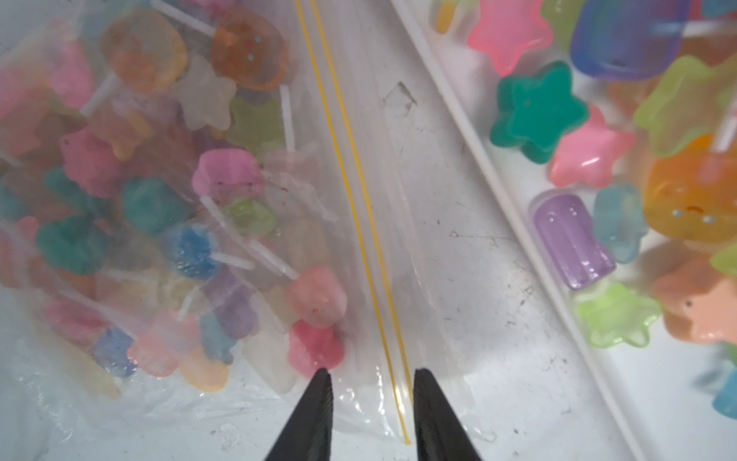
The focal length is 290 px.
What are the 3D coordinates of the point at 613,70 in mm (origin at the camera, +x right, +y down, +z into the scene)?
(58, -35, 66)

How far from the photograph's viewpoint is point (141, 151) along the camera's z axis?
105 millimetres

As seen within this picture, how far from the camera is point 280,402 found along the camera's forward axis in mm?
141

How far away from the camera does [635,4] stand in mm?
62

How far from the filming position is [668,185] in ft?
0.232

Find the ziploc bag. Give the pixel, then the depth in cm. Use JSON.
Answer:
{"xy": [364, 99], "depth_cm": 9.7}

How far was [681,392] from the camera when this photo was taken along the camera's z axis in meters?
0.095

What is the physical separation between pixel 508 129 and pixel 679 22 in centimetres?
4.0

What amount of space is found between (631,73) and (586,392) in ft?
0.328

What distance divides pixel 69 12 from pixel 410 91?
137 mm

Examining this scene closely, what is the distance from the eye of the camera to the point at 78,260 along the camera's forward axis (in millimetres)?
124

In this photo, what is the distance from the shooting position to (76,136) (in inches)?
4.25

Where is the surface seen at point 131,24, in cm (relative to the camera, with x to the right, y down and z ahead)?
(-8.0, -6.6, 9.9)

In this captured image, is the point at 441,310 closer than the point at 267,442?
Yes

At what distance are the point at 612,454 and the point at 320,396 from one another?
115 mm

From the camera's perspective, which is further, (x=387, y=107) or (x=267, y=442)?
(x=267, y=442)

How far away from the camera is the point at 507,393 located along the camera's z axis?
0.371 ft

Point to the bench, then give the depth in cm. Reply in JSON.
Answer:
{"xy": [521, 347], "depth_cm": 10.7}
